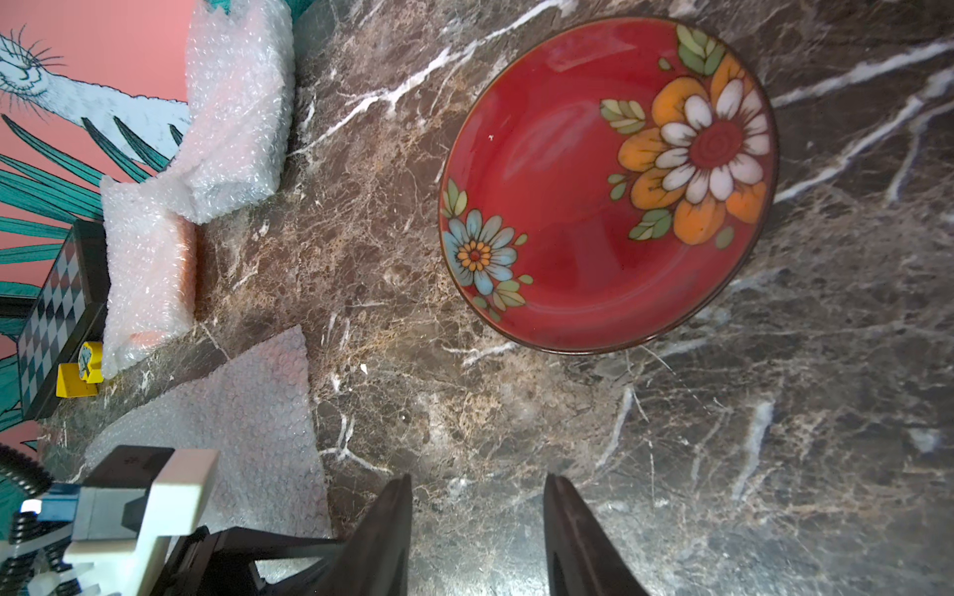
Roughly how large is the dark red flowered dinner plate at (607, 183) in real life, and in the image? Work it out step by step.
Actual size ≈ 15.9 cm
Opposite edges: (503, 72), (711, 298)
Size in the image = √((711 − 503)² + (298 − 72)²) = 307 px
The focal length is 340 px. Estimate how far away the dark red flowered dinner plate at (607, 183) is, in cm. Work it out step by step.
Distance from the camera = focal length × actual size / size in the image = 340 × 15.9 / 307 = 17.6 cm
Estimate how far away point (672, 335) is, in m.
0.163
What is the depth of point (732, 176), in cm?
14.7
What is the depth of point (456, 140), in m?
0.207
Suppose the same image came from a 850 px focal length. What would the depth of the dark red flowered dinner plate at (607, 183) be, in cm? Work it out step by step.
Distance from the camera = focal length × actual size / size in the image = 850 × 15.9 / 307 = 44.0 cm
